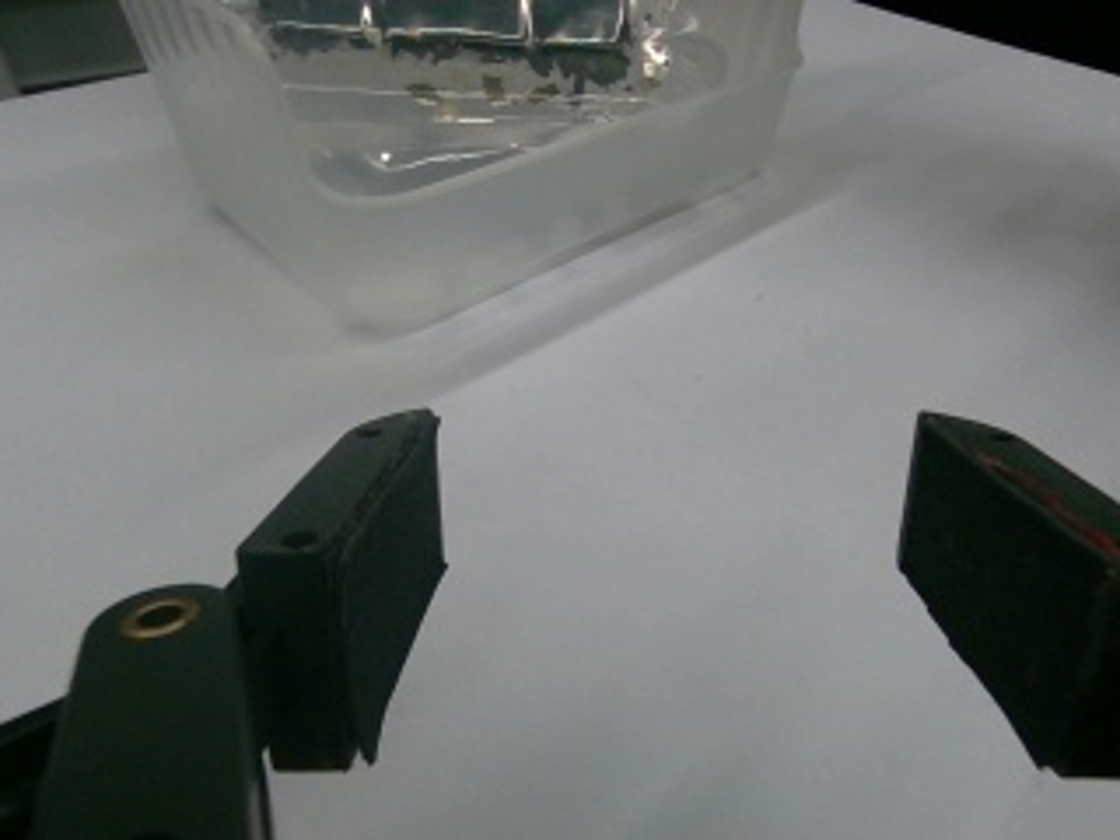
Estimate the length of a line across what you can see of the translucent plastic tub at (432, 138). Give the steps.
Actual size ≈ 22.3 cm
Edges: (194, 164), (754, 164)
Size in pixels = 754 - 194 = 560 px
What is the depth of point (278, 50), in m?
0.293
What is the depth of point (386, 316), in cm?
24.3
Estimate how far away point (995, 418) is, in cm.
24.1
